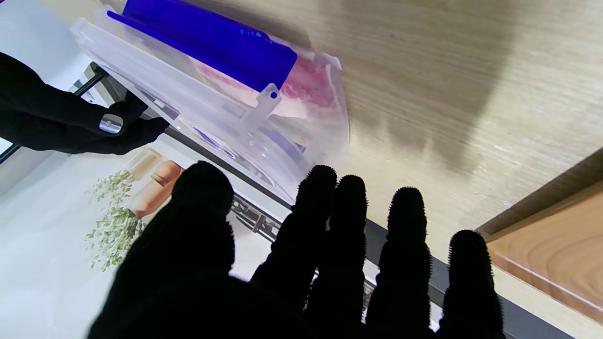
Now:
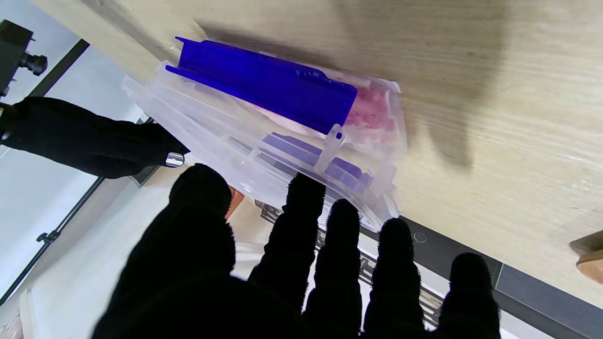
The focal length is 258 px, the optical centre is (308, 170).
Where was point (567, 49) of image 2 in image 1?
[461, 38]
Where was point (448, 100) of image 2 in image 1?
[378, 82]
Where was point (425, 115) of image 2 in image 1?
[360, 96]
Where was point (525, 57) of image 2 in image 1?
[432, 42]
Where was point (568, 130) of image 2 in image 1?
[466, 116]
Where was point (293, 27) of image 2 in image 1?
out of view
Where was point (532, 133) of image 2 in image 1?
[441, 119]
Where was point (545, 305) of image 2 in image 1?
hidden
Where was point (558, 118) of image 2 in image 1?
[458, 104]
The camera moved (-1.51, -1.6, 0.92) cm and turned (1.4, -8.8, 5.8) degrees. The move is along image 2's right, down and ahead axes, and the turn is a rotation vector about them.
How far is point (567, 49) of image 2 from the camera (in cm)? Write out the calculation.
Same point in image 1: (461, 38)
Lens distortion: too large to triangulate
Depth by eye ≈ 7.9 cm
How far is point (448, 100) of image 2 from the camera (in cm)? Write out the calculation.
Same point in image 1: (378, 82)
Lens distortion: small
Corrected for the turn = (378, 82) rotated by (-1.4, 8.8, -5.8) degrees = (412, 76)
Shift in x = 412 − 448 = -36 px
Pixels from centre = 412 − 308 = 104 px
Depth = (focal length × move right − pixels from centre × move ahead) ÷ shift = (258 × (-1.51) − 104 × 0.92) ÷ (-36) = (-389.58 − 95.68) ÷ (-36) = -485.26 ÷ (-36) = 13.5 cm
